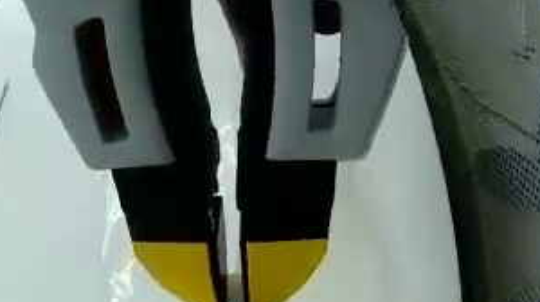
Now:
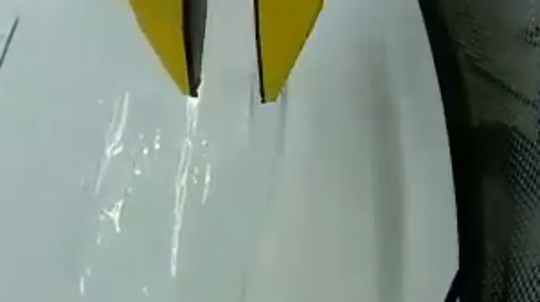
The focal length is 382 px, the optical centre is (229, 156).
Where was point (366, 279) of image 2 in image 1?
out of view
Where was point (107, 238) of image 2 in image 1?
[119, 300]
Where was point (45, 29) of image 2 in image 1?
[38, 89]
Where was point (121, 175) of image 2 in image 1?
[126, 238]
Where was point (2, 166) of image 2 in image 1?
[5, 230]
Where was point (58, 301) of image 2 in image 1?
out of view
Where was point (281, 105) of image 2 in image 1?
hidden
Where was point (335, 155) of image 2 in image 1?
[337, 222]
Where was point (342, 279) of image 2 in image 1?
out of view
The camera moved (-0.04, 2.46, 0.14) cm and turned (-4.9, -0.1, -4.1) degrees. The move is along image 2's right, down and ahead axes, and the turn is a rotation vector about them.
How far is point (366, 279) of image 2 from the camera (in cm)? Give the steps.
Match in image 1: out of view, so can't triangulate
Estimated depth ≈ 18.2 cm
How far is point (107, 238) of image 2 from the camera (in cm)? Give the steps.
Match in image 1: (119, 300)
Lens distortion: too large to triangulate
Estimated depth ≈ 28.4 cm
